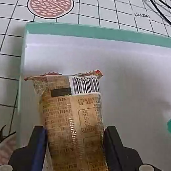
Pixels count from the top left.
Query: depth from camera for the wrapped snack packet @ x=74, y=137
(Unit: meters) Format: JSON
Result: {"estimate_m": 0.12}
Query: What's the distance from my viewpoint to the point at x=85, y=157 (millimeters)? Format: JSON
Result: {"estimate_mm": 115}
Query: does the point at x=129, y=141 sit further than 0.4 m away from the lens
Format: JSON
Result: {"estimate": false}
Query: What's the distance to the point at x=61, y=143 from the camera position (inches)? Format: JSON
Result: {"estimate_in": 5}
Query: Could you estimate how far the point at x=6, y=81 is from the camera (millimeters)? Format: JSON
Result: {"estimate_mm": 186}
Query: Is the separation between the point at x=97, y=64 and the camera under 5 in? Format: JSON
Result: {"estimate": false}
